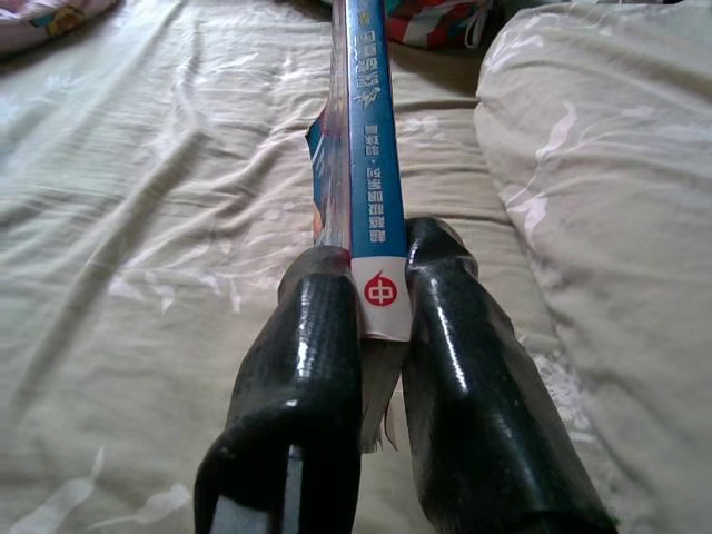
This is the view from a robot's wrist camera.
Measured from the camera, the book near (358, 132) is 10.7cm away.
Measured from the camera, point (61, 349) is 34.2cm away.
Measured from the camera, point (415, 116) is 57.4cm away.
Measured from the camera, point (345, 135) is 11.0cm away.
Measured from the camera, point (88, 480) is 27.7cm away.
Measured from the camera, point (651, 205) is 29.5cm away.
